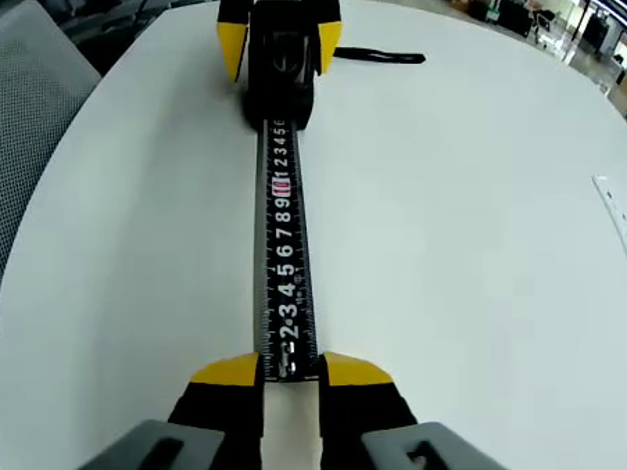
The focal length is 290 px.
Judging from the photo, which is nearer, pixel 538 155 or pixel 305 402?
pixel 305 402

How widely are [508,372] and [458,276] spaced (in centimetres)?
7.0

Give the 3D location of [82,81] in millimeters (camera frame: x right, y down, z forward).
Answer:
(-269, -177, 227)

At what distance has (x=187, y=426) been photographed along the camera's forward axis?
62 mm

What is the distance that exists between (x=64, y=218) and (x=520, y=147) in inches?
15.93

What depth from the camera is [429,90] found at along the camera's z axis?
0.851 feet

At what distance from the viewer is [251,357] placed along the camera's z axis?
0.101m

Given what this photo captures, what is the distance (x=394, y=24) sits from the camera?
359 mm

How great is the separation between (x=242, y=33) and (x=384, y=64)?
0.587 ft

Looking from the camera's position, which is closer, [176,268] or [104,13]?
[176,268]

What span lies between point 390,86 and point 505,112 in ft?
0.480

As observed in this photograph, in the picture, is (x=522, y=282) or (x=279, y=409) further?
(x=522, y=282)

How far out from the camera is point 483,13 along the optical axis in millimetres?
2845

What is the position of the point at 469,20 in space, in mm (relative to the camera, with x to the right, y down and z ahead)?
(2240, -2908, 2817)

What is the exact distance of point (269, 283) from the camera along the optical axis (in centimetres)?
13.2

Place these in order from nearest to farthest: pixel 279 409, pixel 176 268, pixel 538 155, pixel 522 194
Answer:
pixel 279 409, pixel 176 268, pixel 522 194, pixel 538 155

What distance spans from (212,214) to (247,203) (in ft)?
0.073

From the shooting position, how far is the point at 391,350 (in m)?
0.138

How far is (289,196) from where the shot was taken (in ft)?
0.539

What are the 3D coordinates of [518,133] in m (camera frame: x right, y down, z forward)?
(0.222, -0.103, 0.245)

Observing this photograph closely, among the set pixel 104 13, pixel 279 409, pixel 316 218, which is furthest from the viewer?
pixel 104 13

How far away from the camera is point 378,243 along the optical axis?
16.8cm
